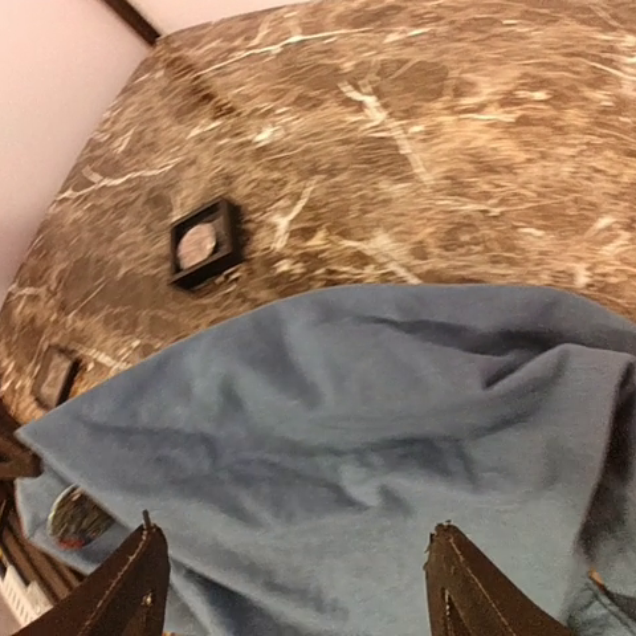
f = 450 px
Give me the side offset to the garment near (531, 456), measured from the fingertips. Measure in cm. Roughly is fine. Right by 11 cm.
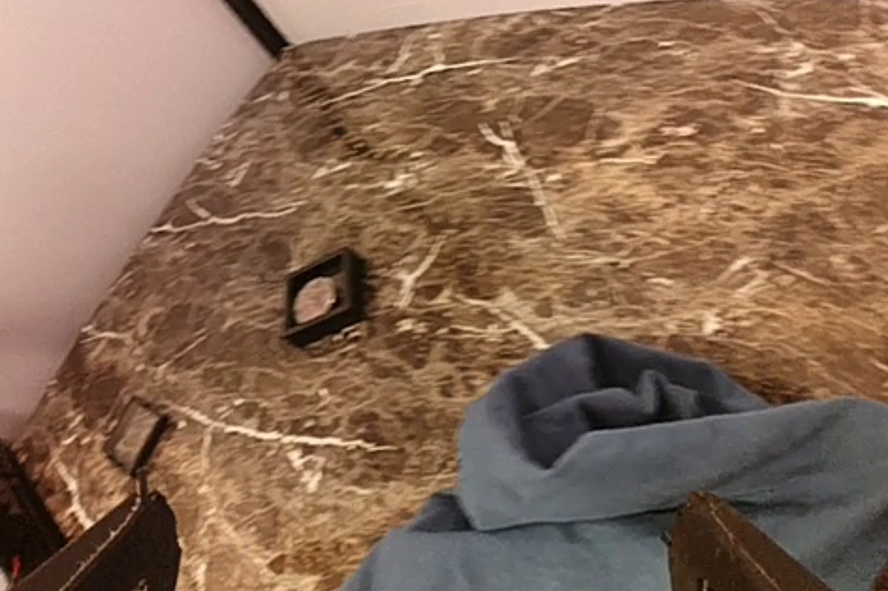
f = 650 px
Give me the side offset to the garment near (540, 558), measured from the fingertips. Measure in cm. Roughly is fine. Right by 5 cm.
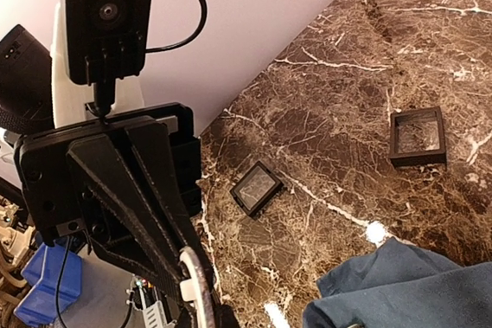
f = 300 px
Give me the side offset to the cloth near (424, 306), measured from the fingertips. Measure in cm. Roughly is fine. Right by 16 cm.
